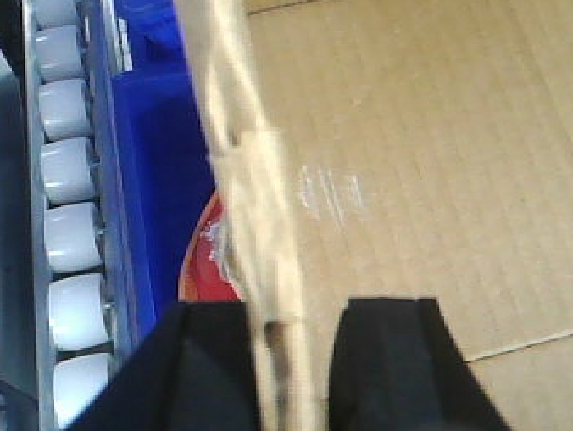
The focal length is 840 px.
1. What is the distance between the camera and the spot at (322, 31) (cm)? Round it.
33 cm
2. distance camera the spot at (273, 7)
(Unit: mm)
328 mm
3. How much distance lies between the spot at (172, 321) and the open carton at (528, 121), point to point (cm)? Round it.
24 cm
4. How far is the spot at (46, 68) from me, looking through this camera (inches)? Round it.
18 in
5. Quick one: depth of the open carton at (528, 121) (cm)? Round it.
32 cm
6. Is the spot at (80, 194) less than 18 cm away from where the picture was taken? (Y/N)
N
